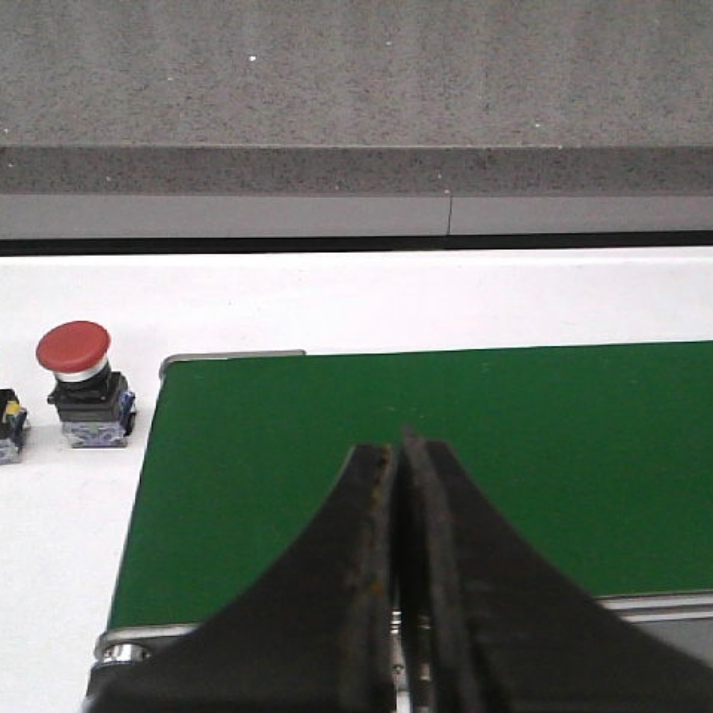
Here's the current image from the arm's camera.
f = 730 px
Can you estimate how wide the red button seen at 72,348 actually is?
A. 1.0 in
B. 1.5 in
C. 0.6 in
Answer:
B.
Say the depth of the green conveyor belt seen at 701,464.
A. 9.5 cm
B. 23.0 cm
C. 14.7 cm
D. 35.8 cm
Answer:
D.
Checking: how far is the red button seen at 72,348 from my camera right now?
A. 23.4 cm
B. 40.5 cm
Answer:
B.
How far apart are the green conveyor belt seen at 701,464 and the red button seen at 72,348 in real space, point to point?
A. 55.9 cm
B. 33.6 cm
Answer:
B.
